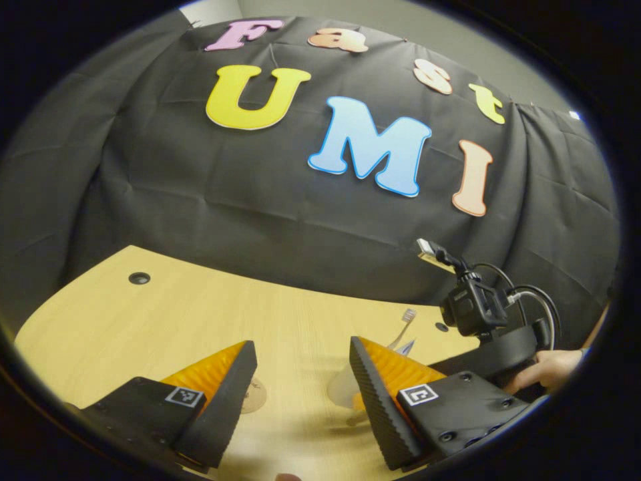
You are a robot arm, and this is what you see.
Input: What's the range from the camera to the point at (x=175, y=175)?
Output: 62.7 cm
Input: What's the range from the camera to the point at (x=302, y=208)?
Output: 73.8 cm
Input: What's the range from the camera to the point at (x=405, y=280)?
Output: 89.6 cm
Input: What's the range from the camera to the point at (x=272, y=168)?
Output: 68.1 cm
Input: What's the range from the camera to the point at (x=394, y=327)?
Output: 59.0 cm
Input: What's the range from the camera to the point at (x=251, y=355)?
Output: 12.5 cm
